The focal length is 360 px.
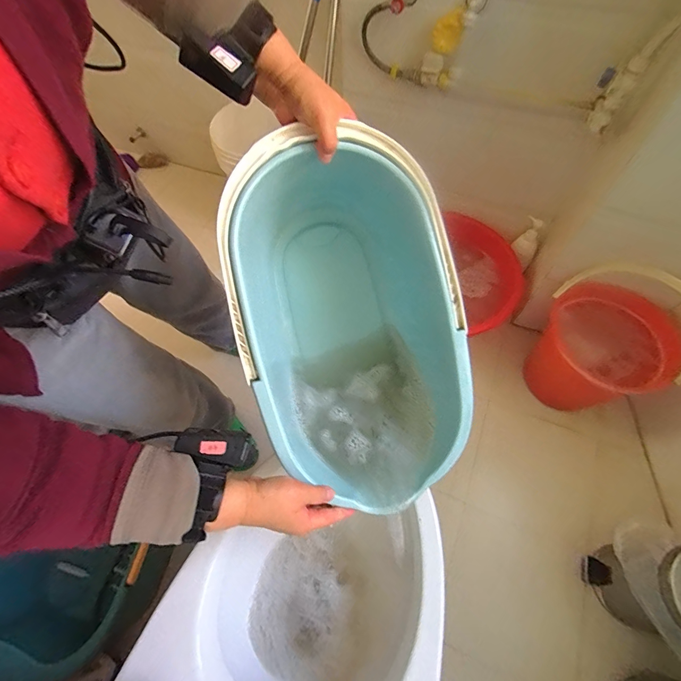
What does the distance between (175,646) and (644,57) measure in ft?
4.085

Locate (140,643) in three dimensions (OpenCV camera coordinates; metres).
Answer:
(-0.258, 0.390, 0.461)

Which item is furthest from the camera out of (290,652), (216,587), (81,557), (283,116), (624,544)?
(81,557)

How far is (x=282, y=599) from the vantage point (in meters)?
0.617

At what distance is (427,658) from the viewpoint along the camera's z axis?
480 millimetres

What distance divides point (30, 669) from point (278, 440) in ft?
2.262

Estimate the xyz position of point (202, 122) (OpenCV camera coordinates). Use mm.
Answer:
(-528, -833, 1366)

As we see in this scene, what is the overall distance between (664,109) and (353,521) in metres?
0.968

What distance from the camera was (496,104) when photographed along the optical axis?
36.76 inches

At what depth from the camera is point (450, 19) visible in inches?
31.29

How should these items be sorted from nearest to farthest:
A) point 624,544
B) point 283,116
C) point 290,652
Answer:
point 283,116, point 290,652, point 624,544

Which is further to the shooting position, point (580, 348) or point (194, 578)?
point (580, 348)

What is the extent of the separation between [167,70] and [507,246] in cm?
131.4

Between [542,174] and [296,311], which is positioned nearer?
[296,311]

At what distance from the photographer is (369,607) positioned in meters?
0.589

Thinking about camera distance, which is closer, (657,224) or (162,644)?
(162,644)

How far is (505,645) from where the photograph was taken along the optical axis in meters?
0.838

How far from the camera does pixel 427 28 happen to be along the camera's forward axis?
0.825 metres

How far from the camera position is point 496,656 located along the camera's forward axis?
0.831 m

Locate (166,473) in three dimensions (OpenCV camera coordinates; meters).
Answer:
(-0.163, 0.124, 0.333)

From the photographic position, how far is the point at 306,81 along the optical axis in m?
0.356

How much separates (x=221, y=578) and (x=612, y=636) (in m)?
0.853

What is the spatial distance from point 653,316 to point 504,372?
374 millimetres
